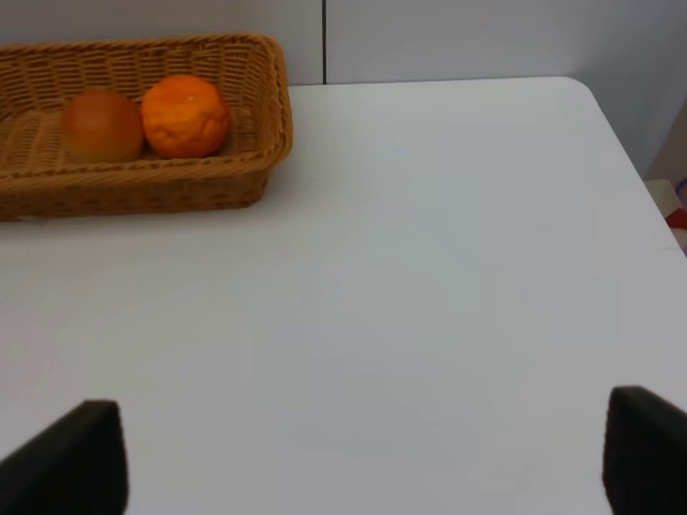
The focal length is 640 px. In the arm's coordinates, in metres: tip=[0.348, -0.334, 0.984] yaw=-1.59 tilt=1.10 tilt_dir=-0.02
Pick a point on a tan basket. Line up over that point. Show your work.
Tan basket: at (44, 185)
Spot straight below the gripper: below the picture
Gap right in the picture: about -0.216 m
Gap up in the picture: about 0.290 m
Picture right, in the arm's axes = (cos(yaw), sin(yaw)) = (cos(-1.59), sin(-1.59)) = (-0.019, -1.000)
Picture up, in the arm's axes = (-sin(yaw), cos(yaw)) = (1.000, -0.019)
Move = gap right * picture right + gap up * picture up = -0.216 * (-0.019, -1.000) + 0.290 * (1.000, -0.019) = (0.294, 0.210) m
Goal = tip + move = (0.348, -0.334) + (0.294, 0.210) = (0.642, -0.124) m
Distance to move = sqrt(0.294^2 + 0.210^2) = 0.361 m
Already lined up (within 0.02 m)? 0.361 >= 0.02, so no
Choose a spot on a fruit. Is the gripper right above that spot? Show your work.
Fruit: at (187, 118)
Spot straight below the gripper: below the picture
Gap right in the picture: about -0.127 m
Gap up in the picture: about 0.368 m
Picture right, in the arm's axes = (cos(yaw), sin(yaw)) = (cos(-1.59), sin(-1.59)) = (-0.019, -1.000)
Picture up, in the arm's axes = (-sin(yaw), cos(yaw)) = (1.000, -0.019)
Move = gap right * picture right + gap up * picture up = -0.127 * (-0.019, -1.000) + 0.368 * (1.000, -0.019) = (0.370, 0.120) m
Goal = tip + move = (0.348, -0.334) + (0.370, 0.120) = (0.718, -0.214) m
Distance to move = sqrt(0.370^2 + 0.120^2) = 0.389 m
Lined up (within 0.02 m)? 0.389 >= 0.02, so no
